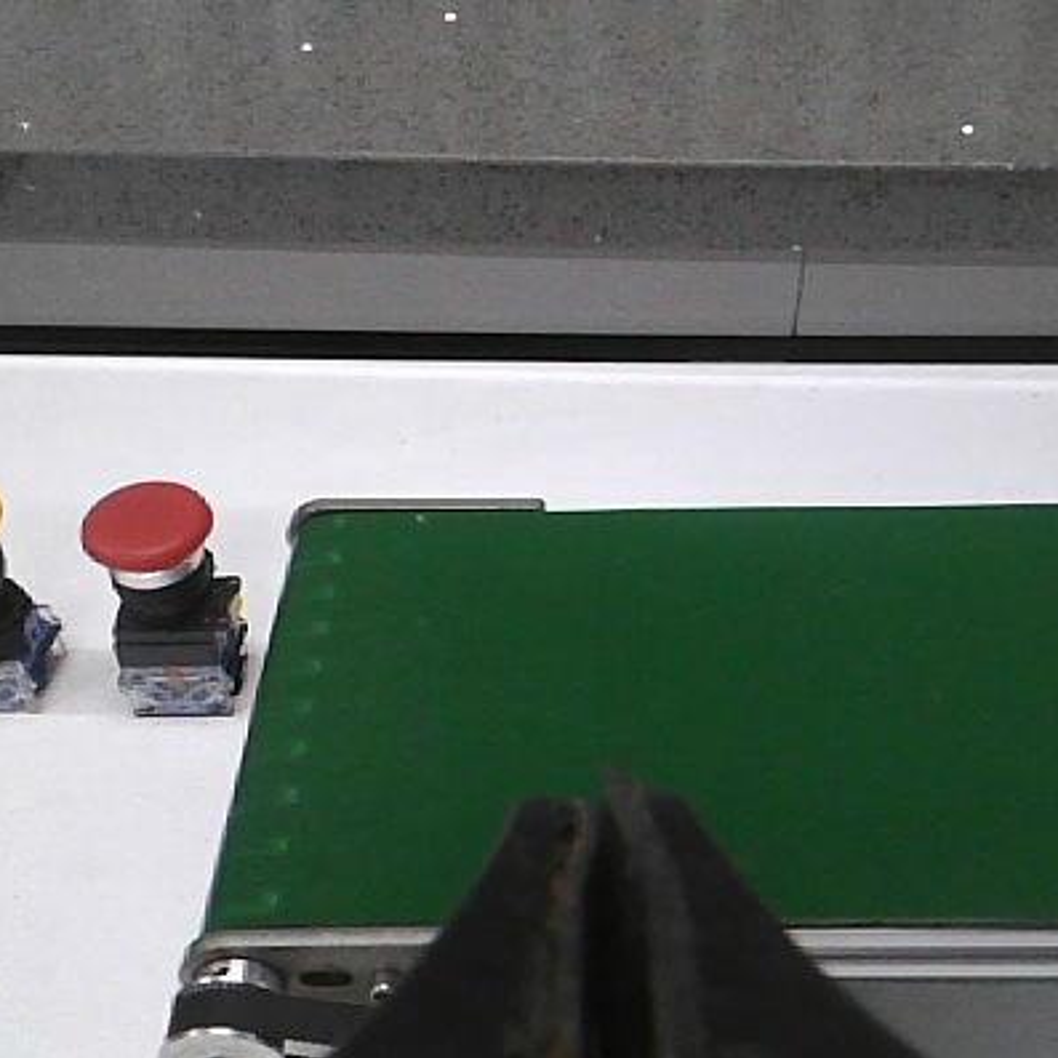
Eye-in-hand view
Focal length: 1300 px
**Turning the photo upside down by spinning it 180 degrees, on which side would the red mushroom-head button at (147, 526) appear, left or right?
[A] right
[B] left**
A

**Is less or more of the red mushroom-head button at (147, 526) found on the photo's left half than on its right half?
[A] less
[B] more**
B

